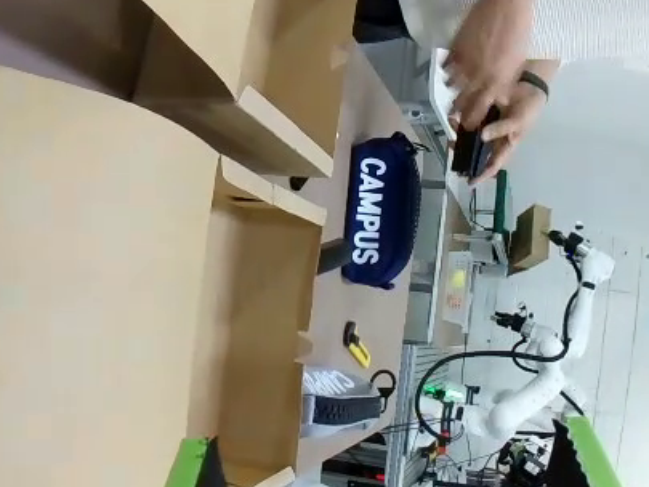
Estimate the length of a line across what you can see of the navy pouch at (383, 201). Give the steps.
Physical size ≈ 21.4 cm
Edge pixels: (376, 286), (389, 136)
Size in the image = √((389 − 376)² + (286 − 136)²) = 151 px
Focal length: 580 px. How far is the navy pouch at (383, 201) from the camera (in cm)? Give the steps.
Depth = focal length × physical size ÷ size in the image = 580 × 21.4 ÷ 151 = 82.2 cm
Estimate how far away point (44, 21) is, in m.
0.279
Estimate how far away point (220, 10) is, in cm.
29.0
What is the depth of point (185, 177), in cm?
30.1
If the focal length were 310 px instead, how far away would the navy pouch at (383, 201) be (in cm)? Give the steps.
Depth = focal length × physical size ÷ size in the image = 310 × 21.4 ÷ 151 = 43.9 cm
